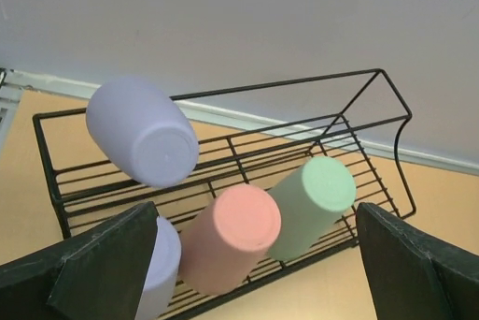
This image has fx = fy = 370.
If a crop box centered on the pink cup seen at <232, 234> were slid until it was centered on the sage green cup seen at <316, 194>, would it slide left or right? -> right
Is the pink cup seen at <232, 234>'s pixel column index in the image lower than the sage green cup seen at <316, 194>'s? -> yes
